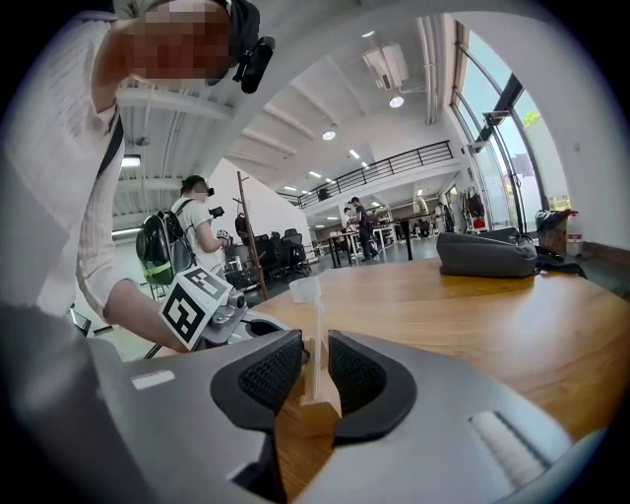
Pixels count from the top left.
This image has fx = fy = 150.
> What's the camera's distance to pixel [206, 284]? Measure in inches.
Depth: 6.4 inches.
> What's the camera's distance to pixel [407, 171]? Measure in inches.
Depth: 186.3 inches.
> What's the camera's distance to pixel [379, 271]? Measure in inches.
Depth: 26.2 inches.
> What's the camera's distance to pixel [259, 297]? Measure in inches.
Depth: 95.4 inches.
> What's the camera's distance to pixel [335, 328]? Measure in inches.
Depth: 11.7 inches.
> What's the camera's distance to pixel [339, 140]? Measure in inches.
Depth: 203.7 inches.
